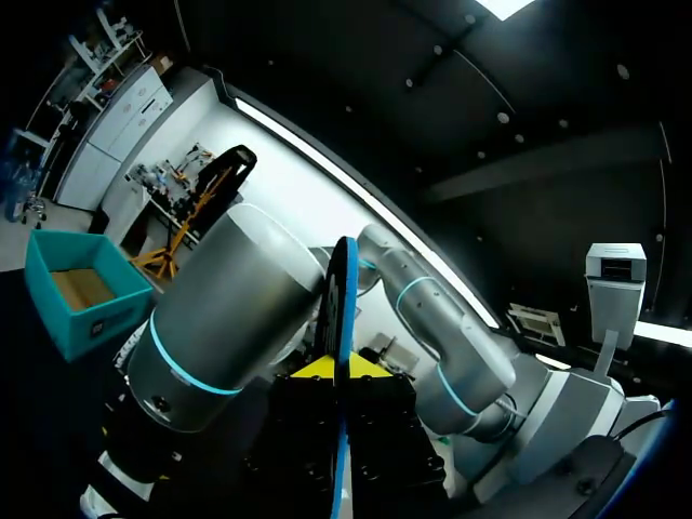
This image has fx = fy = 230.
What's the depth to the surface at [191, 324]?
Answer:
0.11 m
Judging by depth only, is the surface at [198, 109] nearer to the viewer than the surface at [185, 323]? Answer yes or no.
Answer:
no
The surface at [388, 319] is how far from the camera?
Answer:
3.51 m
